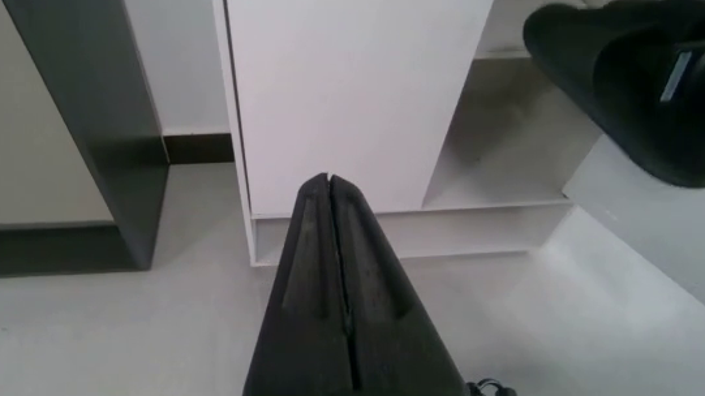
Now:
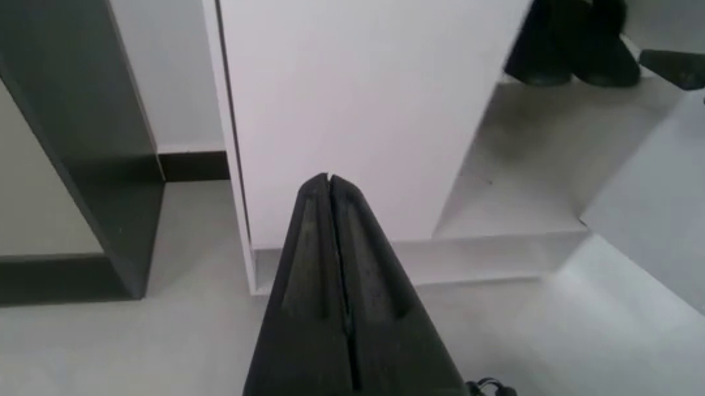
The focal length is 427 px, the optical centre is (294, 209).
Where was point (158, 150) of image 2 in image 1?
[163, 132]
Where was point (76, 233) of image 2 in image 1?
[90, 203]
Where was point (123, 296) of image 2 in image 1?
[130, 267]
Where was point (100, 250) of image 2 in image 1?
[111, 219]
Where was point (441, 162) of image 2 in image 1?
[427, 132]
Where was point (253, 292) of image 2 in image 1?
[254, 263]
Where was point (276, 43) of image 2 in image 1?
[274, 16]
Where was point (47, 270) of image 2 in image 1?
[59, 242]
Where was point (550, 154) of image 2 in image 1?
[535, 133]
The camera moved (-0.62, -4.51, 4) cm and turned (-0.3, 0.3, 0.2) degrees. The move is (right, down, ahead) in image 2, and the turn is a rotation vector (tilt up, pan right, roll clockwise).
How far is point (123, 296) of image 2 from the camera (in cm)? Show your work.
Same point in image 1: (130, 267)
Lens distortion: small
Without the rotation = (130, 267) rotated by (0.3, -0.3, -0.2) degrees = (128, 265)
Disparity in y = 265 − 296 = -31 px
Pixels from centre = 265 − 209 = 56 px
Depth = (focal length × move down − pixels from centre × move ahead) / disparity = (427 × (-4.51) − 56 × 4) / (-31) = (-1925.77 − 224) / (-31) = -2149.77 / (-31) = 69.3 cm
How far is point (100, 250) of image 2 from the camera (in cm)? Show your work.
Same point in image 1: (111, 219)
Lens distortion: small
Without the rotation = (111, 219) rotated by (0.3, -0.3, -0.2) degrees = (108, 217)
Disparity in y = 217 − 250 = -33 px
Pixels from centre = 217 − 209 = 8 px
Depth = (focal length × move down − pixels from centre × move ahead) / disparity = (427 × (-4.51) − 8 × 4) / (-33) = (-1925.77 − 32) / (-33) = -1957.77 / (-33) = 59.3 cm
